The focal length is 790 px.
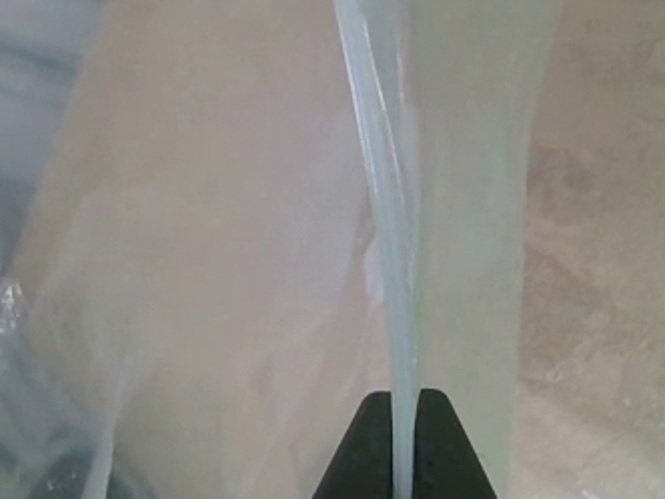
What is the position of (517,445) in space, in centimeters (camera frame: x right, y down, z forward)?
(7.3, 7.6, 31.3)

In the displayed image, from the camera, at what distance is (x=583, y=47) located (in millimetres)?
310

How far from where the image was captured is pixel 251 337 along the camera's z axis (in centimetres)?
42.0

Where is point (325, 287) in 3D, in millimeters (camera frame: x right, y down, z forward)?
(-3, 18, 387)

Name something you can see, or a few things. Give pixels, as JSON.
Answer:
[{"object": "pale zipper", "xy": [371, 73]}]

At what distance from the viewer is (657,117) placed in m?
0.286

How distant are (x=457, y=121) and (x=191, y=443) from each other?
0.752 feet

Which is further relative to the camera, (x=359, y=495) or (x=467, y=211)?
(x=467, y=211)

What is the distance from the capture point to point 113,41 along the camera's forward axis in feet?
1.880

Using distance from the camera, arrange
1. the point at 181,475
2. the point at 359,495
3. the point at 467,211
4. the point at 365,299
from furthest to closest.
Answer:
the point at 181,475 > the point at 365,299 > the point at 467,211 > the point at 359,495

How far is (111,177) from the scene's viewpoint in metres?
0.528

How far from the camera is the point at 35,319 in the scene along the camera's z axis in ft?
1.774

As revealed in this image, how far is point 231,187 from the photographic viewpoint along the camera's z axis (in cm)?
44.0

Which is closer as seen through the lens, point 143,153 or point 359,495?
point 359,495

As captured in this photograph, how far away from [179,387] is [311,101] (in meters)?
0.176

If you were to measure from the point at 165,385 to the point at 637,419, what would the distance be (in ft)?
0.892

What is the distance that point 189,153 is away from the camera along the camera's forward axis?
0.473m

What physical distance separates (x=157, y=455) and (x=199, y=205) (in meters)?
0.140
